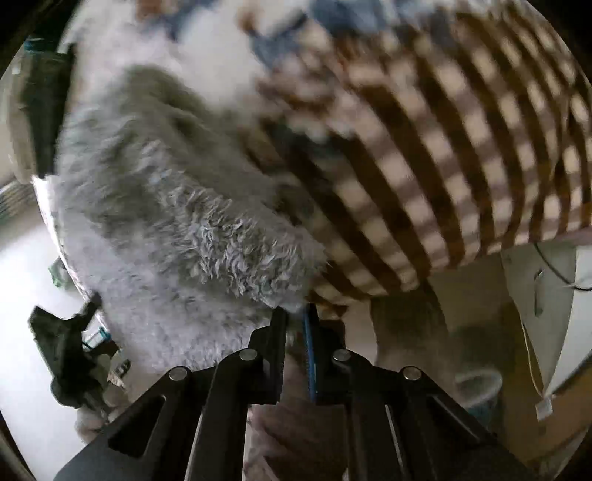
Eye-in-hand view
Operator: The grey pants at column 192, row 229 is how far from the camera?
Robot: 4.0 in
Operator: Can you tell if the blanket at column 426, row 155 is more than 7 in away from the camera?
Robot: no
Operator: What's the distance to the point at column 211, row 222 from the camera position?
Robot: 4.0 in
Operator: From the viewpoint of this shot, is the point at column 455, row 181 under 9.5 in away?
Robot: yes
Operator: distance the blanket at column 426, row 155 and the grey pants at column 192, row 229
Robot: 5.1 in
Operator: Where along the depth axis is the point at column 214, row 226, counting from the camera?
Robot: 4.0 in
